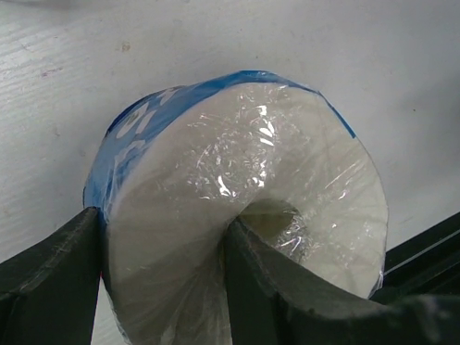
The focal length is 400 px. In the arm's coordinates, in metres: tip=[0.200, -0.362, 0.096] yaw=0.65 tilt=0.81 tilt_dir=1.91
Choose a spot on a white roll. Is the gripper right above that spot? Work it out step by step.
White roll: at (232, 146)
Spot straight below the gripper: (163, 219)
Offset right in the image ≈ 0.016 m
Offset up in the image ≈ 0.028 m
Image right, in the arm's axes = (cos(yaw), sin(yaw)) = (cos(0.65), sin(0.65)) = (0.796, 0.605)
Image up, in the arm's axes = (-sin(yaw), cos(yaw)) = (-0.605, 0.796)
Move = offset right × image right + offset up × image up = 0.016 × (0.796, 0.605) + 0.028 × (-0.605, 0.796) = (-0.004, 0.032) m
Goal = tip + move = (0.200, -0.362) + (-0.004, 0.032) = (0.196, -0.330) m
Distance to move = √((-0.004)² + 0.032²) = 0.032 m
Lined up (within 0.02 m)? 0.032 ≥ 0.02, so no
